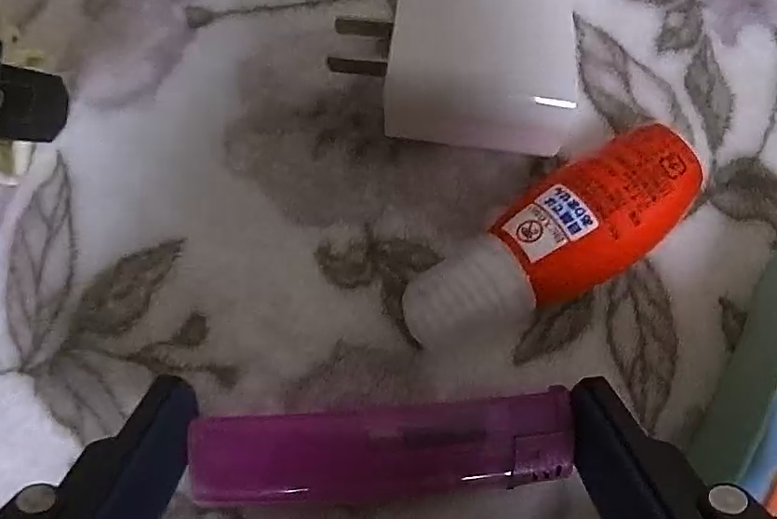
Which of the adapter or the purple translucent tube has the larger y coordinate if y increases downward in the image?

the purple translucent tube

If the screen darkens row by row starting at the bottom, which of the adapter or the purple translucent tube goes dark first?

the purple translucent tube

